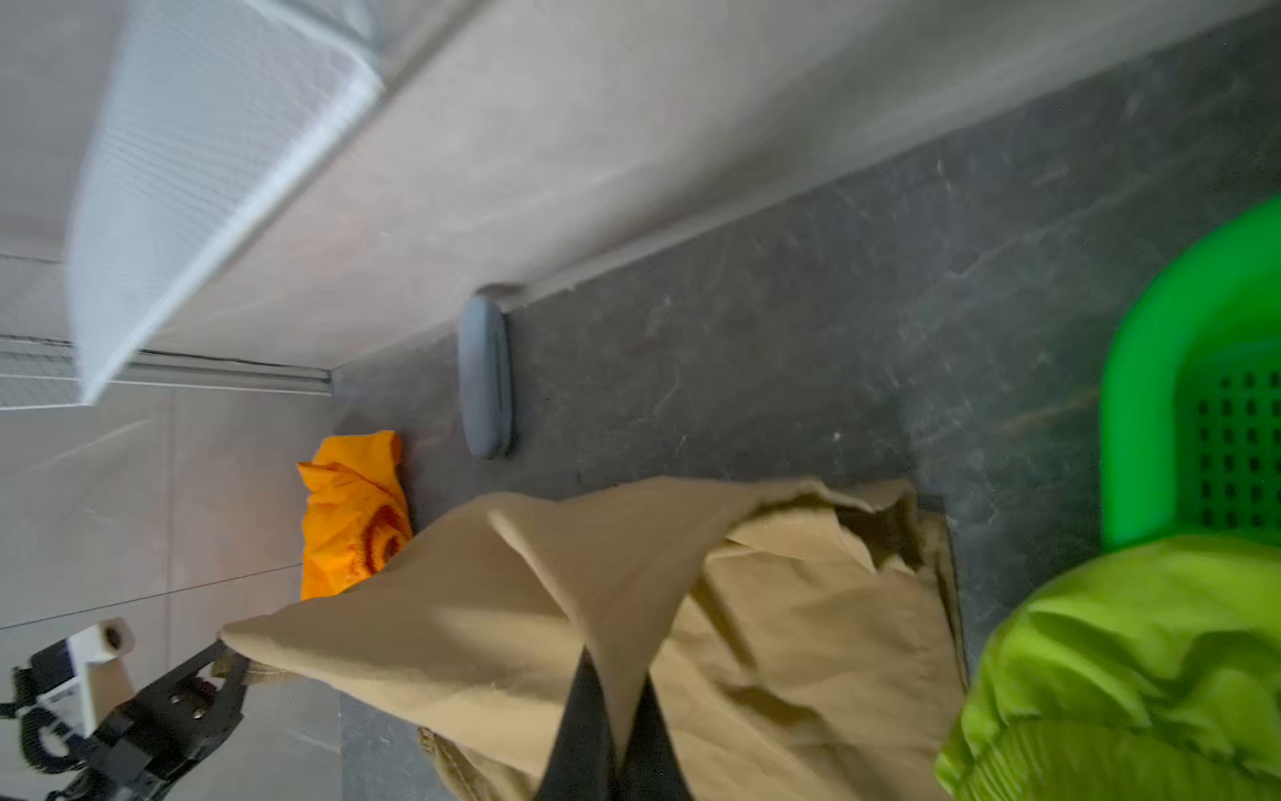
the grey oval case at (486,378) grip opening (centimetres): 5.6
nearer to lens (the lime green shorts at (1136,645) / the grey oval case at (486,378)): lime green shorts
